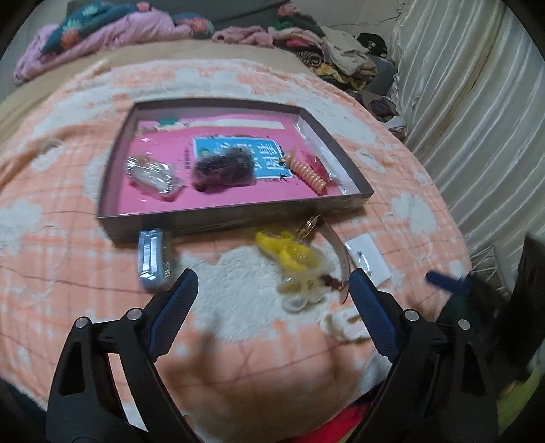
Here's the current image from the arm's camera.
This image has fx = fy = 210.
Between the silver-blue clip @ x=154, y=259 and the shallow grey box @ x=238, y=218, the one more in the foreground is the silver-blue clip.
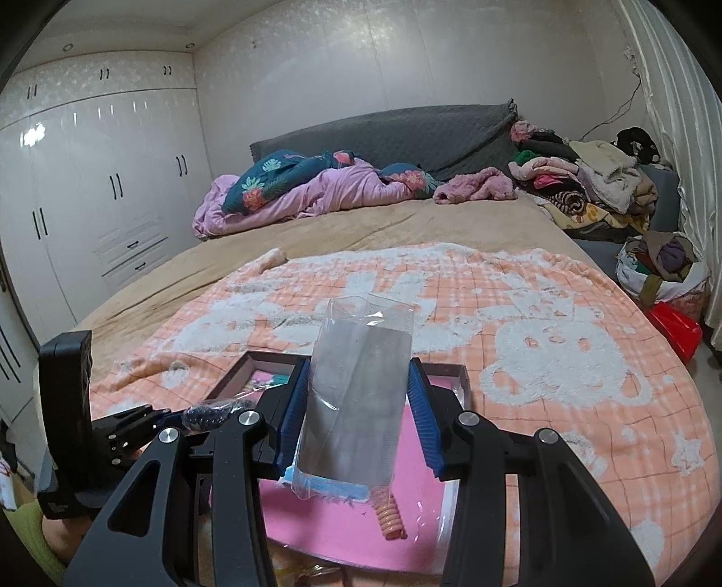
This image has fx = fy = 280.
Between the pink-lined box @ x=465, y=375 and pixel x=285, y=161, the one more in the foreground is the pink-lined box @ x=465, y=375.
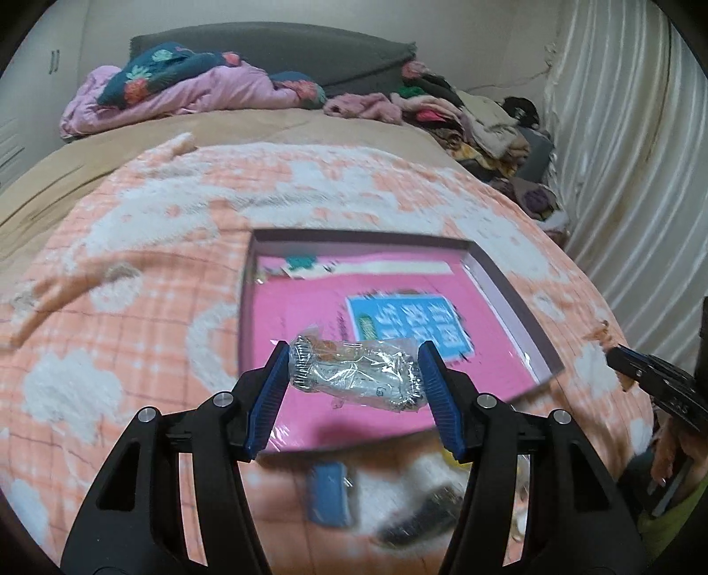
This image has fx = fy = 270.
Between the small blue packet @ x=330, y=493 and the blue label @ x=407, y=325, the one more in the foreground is the small blue packet.
